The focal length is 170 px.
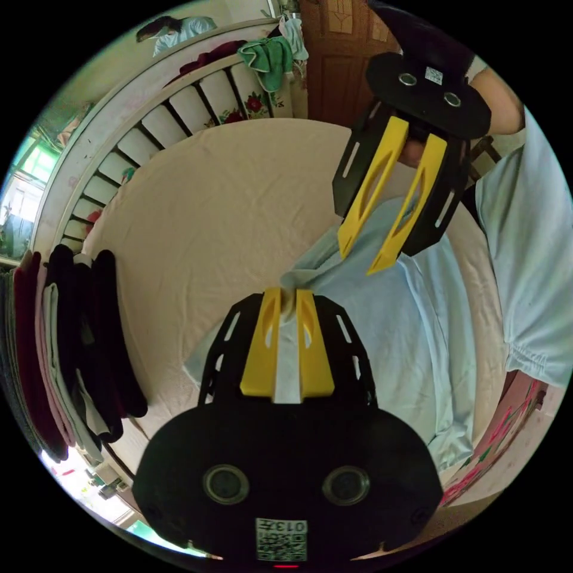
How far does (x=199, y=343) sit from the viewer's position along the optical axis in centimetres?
19.9

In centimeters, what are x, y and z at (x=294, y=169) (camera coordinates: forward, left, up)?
(20.4, -0.9, 17.4)

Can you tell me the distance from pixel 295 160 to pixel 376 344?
275 millimetres

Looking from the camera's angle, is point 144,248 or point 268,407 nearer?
point 268,407

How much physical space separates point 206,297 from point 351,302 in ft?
0.591

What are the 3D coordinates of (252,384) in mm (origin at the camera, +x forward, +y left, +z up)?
(61, 15, -38)

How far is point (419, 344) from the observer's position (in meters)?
0.174

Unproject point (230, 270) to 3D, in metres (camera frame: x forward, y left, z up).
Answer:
(0.201, 0.073, 0.027)

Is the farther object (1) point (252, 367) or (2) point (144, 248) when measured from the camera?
(2) point (144, 248)

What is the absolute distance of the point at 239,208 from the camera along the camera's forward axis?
0.675 feet

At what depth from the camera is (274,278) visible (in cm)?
19.5

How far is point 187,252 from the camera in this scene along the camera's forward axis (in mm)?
209

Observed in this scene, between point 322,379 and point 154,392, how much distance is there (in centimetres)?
32.0

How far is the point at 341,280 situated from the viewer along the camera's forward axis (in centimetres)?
18.5

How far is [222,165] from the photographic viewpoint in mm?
215

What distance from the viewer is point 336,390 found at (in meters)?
0.061

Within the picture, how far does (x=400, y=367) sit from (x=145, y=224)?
1.510 feet

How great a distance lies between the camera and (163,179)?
0.226 m

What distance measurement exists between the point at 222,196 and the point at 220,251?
86 millimetres

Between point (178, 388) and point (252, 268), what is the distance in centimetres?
21.9
